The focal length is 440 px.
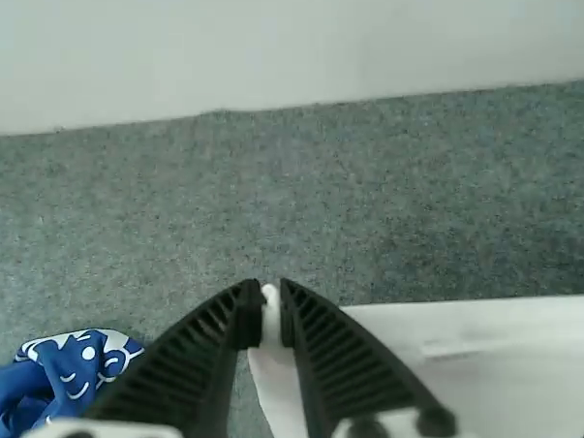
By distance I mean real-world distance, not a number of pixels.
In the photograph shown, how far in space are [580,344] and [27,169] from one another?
509 millimetres

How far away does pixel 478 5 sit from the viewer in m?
0.390

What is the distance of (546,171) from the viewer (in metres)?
0.418

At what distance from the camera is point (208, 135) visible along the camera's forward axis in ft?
1.557

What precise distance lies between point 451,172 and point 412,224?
0.072 meters

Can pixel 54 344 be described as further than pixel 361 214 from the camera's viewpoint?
No

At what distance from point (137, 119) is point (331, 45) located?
22.9 centimetres

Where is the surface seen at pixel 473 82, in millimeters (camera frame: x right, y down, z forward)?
(193, -145, 468)

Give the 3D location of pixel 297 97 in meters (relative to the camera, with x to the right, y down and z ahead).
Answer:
(0.006, -0.132, 0.474)

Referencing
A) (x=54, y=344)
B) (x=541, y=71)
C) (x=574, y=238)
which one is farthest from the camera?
(x=541, y=71)

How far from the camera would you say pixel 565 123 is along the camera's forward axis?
44.3cm

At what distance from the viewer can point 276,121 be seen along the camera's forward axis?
0.476 m

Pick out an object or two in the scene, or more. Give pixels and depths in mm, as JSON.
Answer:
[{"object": "pale wall", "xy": [272, 46], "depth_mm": 410}, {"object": "blue shirt", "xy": [50, 373], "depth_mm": 314}]

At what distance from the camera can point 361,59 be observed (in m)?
0.434

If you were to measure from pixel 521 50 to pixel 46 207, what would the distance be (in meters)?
0.501

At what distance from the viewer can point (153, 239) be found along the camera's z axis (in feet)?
1.369

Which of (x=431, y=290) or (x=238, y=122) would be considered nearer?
(x=431, y=290)

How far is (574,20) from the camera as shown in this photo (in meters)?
0.409
